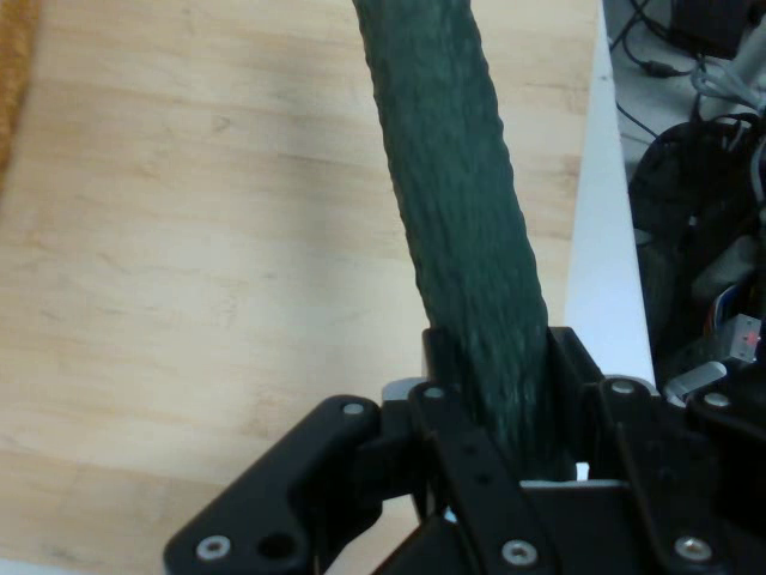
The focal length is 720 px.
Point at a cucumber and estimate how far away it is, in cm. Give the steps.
Pixel: (461, 215)
Opposite edges: (409, 250), (524, 223)
Apparent span = √((524 - 409)² + (250 - 223)²) = 118 px
Actual span ≈ 3.2 cm
Distance = focal length · actual span / apparent span = 720 · 3.2 / 118 = 19.5 cm
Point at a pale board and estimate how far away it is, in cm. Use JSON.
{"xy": [181, 240], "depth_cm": 36.6}
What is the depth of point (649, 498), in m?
0.105
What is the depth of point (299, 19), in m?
0.410
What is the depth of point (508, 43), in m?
0.406
